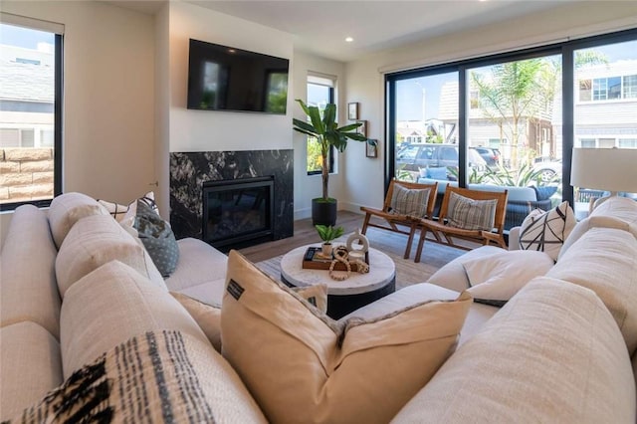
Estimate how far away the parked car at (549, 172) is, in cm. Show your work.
Edges: (533, 167), (561, 167)
Physical size ≈ 32.5 cm
Size in the image = 561 − 533 = 28 px
Focal length ≈ 350 px
Depth = focal length × physical size ÷ size in the image = 350 × 32.5 ÷ 28 = 406.2 cm
